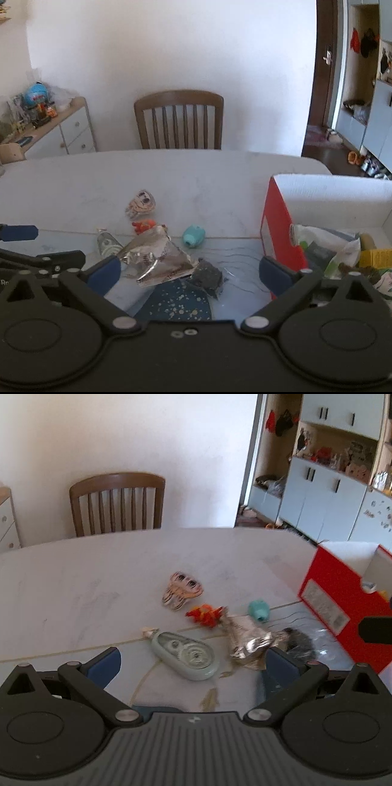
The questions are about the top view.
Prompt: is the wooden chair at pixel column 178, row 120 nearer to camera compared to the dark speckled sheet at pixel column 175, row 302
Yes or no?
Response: no

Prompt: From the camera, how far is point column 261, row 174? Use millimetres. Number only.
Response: 480

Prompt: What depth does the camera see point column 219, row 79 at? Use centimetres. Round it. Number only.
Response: 104

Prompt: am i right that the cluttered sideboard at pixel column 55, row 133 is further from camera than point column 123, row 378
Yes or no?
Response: yes

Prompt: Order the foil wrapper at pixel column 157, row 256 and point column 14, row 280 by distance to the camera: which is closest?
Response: point column 14, row 280

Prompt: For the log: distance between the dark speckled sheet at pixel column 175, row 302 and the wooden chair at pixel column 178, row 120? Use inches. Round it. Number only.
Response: 40

